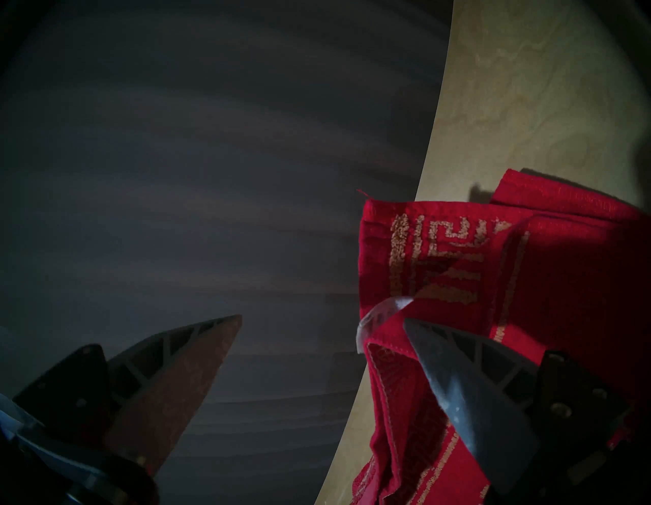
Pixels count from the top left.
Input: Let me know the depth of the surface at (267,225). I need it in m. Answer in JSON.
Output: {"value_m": 0.713}
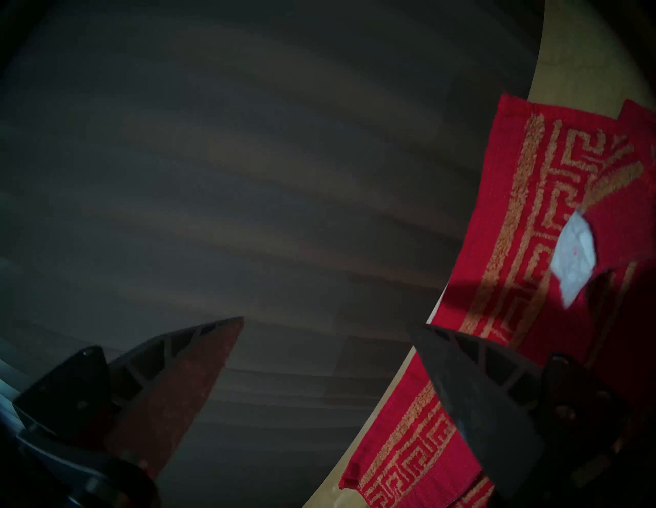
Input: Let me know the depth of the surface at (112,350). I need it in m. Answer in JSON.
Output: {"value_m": 0.726}
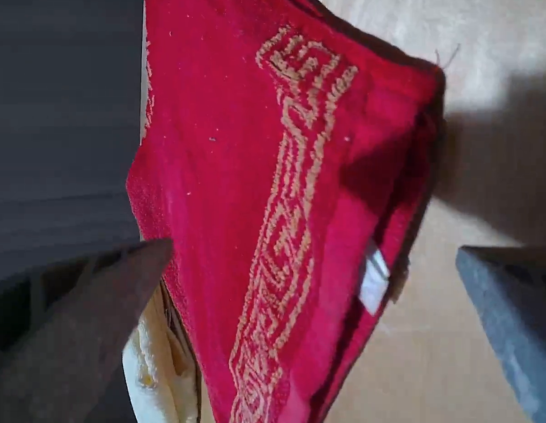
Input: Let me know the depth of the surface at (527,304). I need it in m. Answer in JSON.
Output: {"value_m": 0.083}
